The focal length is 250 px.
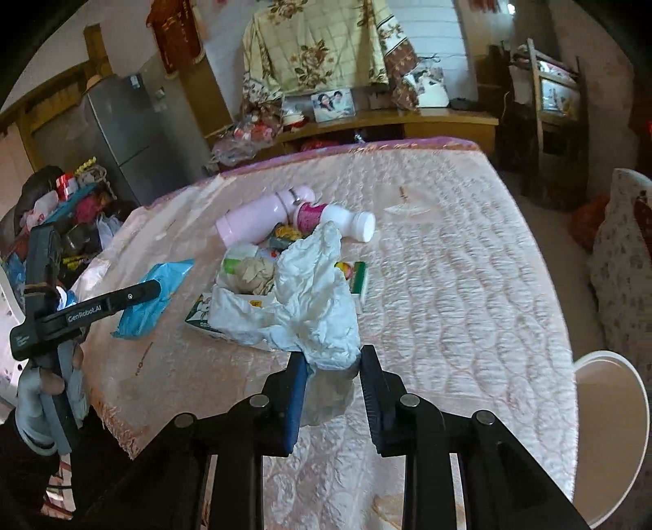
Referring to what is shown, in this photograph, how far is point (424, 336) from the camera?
220 mm

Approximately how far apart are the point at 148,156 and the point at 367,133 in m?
1.61

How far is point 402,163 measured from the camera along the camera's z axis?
496mm

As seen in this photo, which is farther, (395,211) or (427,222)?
(395,211)

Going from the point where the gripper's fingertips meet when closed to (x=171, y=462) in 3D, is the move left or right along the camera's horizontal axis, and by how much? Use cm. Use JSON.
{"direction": "left", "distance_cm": 4.3}

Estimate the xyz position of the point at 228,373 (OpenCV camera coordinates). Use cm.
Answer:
(-10.7, 9.0, 24.6)

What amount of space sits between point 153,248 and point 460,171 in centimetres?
77.1

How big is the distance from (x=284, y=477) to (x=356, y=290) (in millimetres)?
184

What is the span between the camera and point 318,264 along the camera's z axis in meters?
0.12

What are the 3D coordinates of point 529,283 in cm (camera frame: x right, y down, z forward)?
(22.8, -0.7, 21.7)

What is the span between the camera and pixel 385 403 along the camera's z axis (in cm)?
7.7

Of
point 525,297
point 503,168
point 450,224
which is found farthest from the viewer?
point 503,168

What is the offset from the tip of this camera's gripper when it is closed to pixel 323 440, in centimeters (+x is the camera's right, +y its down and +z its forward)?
(-0.5, 8.5, 4.9)

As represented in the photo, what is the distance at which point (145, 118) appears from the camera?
3.996 feet

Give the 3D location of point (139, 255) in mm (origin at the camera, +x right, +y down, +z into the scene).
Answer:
(-538, -97, 567)

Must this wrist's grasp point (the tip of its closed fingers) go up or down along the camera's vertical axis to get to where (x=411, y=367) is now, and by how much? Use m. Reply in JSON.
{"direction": "down", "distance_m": 0.030}

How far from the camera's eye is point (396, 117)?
108.5cm

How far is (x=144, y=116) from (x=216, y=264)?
1966 millimetres

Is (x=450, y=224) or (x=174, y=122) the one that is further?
(x=174, y=122)

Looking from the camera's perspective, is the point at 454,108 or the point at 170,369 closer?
the point at 170,369

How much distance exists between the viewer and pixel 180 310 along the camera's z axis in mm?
343

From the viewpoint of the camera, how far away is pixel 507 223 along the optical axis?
0.29 metres

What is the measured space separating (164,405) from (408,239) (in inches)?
14.81

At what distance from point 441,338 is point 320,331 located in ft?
0.50

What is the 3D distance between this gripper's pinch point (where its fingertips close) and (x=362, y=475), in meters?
0.11

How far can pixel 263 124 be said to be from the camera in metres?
1.30

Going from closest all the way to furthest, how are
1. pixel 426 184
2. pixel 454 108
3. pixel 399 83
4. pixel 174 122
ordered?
pixel 426 184 < pixel 399 83 < pixel 454 108 < pixel 174 122
